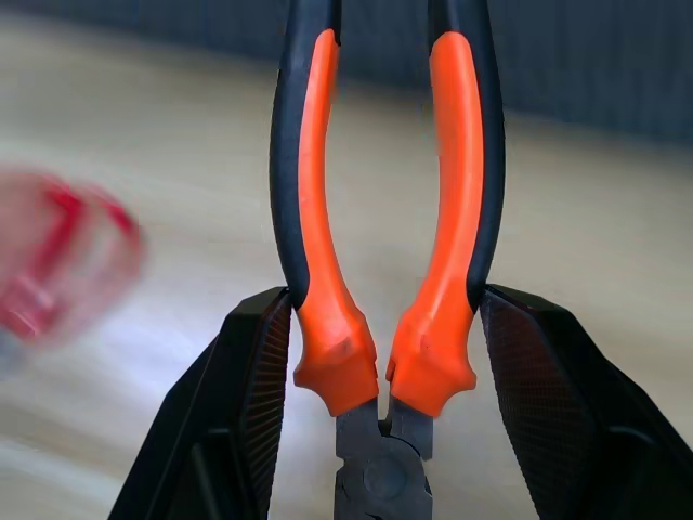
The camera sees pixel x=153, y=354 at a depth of 0.214 metres.
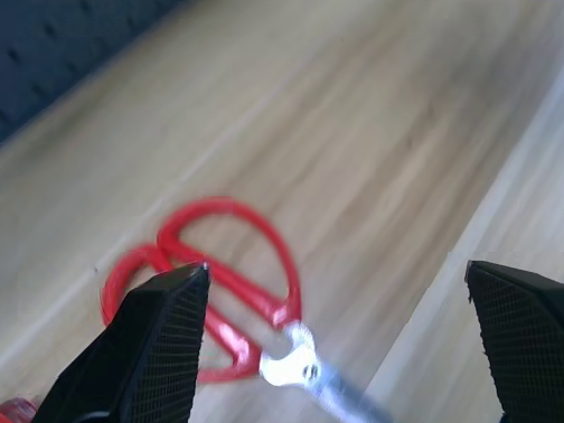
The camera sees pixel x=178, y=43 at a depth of 0.291 metres.
